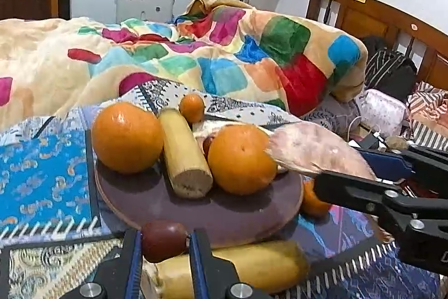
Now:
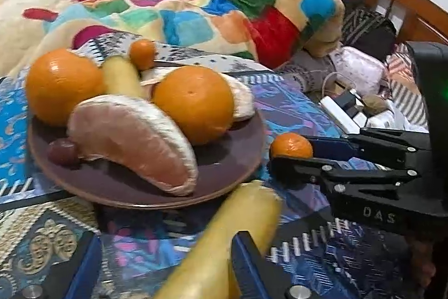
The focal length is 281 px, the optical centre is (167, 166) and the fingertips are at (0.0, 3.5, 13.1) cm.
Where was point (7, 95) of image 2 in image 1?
[64, 137]
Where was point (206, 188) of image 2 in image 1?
[253, 232]
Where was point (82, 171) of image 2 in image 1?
[147, 213]
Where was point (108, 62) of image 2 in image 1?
[164, 115]
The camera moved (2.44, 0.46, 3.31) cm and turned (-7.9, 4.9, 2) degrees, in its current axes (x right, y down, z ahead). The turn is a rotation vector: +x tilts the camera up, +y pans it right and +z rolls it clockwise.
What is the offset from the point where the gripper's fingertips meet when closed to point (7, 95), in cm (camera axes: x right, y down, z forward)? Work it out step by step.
Match in image 1: (64, 137)
Lens distortion: too large to triangulate
Estimated depth ≈ 25.9 cm
Right of the camera ≈ -17.2 cm
Down from the camera ≈ -7.5 cm
From the fingertips = (right, down, depth) - fingertips = (-17.2, -7.5, 25.9) - (0.0, 3.5, 13.1) = (-17.2, -11.0, 12.8) cm
Between the fingers? no
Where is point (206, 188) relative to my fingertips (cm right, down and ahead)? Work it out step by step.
Match in image 1: (253, 232)
Lens distortion: too large to triangulate
Estimated depth ≈ 17.5 cm
Right of the camera = (x - centre x) × depth / focal length = (206 - 167) × 17.5 / 281 = 2.4 cm
Down from the camera = (y - centre y) × depth / focal length = (188 - 166) × 17.5 / 281 = 1.4 cm
From the fingertips = (right, down, depth) - fingertips = (2.4, 1.4, 17.5) - (0.0, 3.5, 13.1) = (2.4, -2.1, 4.4) cm
Between the fingers? no
